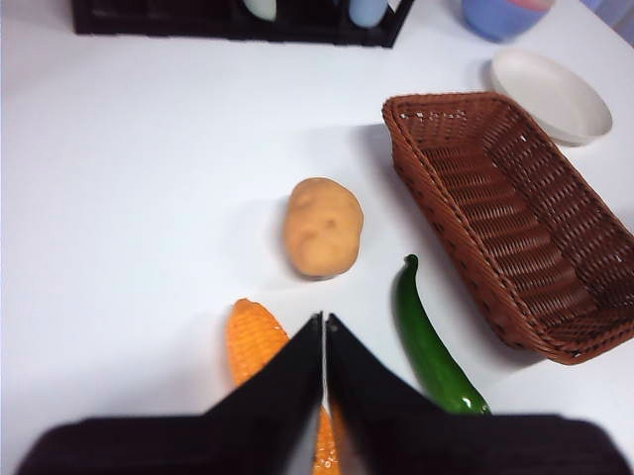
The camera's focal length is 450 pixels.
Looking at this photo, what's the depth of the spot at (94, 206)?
approximately 35.4 cm
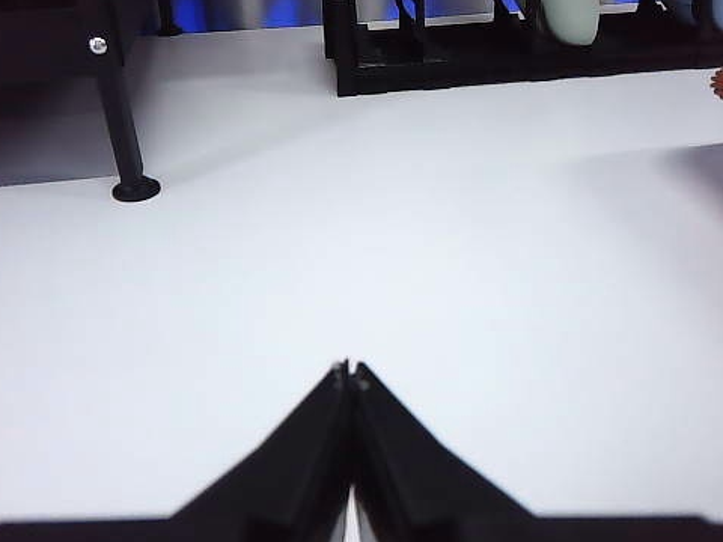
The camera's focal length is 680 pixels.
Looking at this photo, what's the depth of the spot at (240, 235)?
approximately 37.3 cm
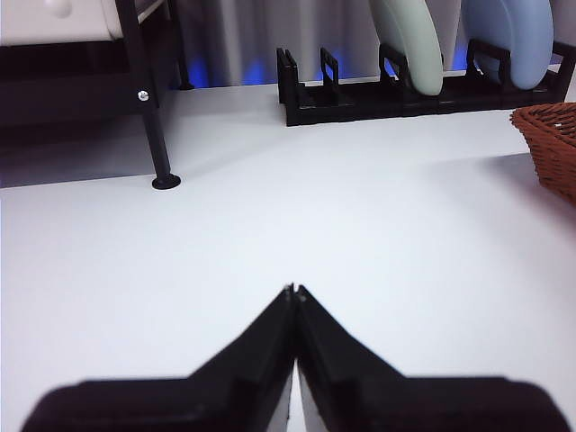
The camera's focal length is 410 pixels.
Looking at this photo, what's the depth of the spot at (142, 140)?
approximately 51.4 cm
